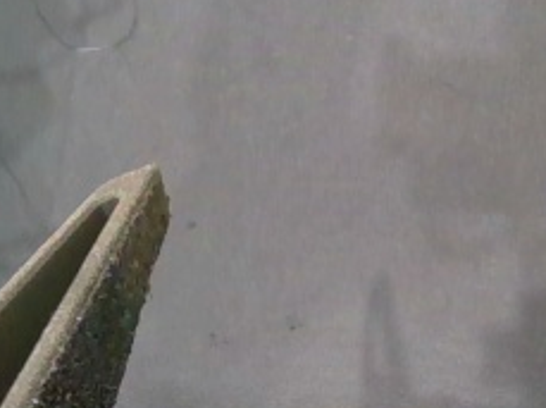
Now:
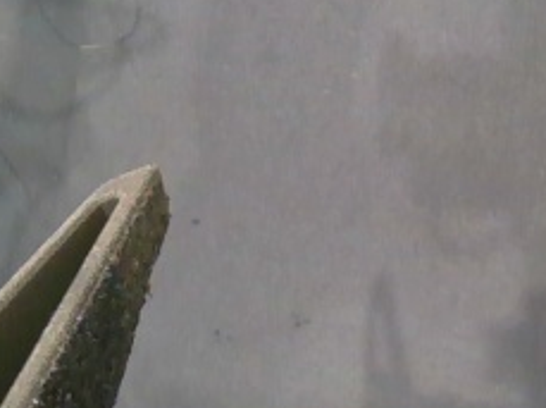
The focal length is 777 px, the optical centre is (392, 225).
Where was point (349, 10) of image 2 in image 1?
[347, 14]
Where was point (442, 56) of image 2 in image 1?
[439, 60]
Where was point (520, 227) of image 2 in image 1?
[517, 231]
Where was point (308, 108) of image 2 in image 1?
[306, 111]
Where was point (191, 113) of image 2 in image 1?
[189, 116]
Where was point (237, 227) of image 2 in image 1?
[234, 230]
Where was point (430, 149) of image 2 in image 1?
[427, 152]
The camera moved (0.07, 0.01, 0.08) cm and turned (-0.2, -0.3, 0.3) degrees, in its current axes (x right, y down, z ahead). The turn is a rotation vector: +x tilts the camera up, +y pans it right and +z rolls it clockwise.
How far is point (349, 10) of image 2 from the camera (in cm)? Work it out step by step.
Match in image 1: (347, 14)
Lens distortion: small
Without the rotation = (347, 14) rotated by (0.2, 0.3, -0.3) degrees = (350, 11)
Shift in x = 350 − 349 = 1 px, too small to triangulate
Depth ≈ 29.6 cm
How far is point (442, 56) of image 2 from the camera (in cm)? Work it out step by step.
Match in image 1: (439, 60)
Lens distortion: small
Without the rotation = (439, 60) rotated by (0.2, 0.3, -0.3) degrees = (442, 57)
Shift in y = 57 − 56 = 1 px, too small to triangulate
Depth ≈ 28.8 cm
